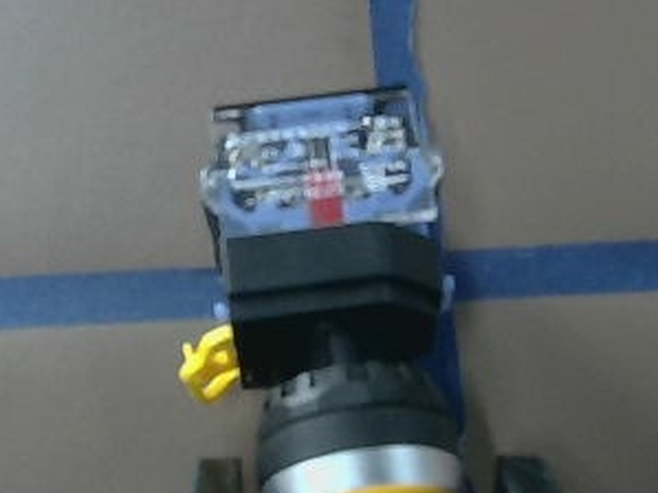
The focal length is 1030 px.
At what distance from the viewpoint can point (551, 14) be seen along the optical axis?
20.6cm

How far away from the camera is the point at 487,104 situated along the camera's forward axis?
19.7 cm

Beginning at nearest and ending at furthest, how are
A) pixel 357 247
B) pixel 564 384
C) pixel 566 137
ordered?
pixel 357 247 < pixel 564 384 < pixel 566 137

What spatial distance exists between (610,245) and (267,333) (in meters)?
0.070

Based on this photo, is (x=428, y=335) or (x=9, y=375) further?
(x=9, y=375)

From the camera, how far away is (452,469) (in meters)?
0.141

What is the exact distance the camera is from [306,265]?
5.87 inches

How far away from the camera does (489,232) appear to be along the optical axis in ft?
0.608

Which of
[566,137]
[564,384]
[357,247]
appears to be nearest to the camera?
[357,247]

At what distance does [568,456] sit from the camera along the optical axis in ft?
0.551

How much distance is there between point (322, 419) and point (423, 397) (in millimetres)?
15

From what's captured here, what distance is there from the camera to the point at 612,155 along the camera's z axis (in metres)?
0.192

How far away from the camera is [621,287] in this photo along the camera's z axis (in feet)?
0.593

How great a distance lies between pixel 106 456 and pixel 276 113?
0.062 metres

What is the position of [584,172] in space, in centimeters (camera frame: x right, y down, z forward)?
(4.7, -1.3, 19.1)

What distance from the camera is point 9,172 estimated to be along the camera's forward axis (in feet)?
0.625

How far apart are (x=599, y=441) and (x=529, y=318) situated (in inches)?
0.94

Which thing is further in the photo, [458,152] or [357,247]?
[458,152]

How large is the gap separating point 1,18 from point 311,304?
4.01 inches

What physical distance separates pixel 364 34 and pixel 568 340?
0.072 metres

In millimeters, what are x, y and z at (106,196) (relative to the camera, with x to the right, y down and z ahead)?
(-41, -9, 188)

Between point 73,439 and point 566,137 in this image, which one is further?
point 566,137

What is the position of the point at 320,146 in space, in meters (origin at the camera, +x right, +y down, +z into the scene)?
(-0.001, -0.015, 0.160)
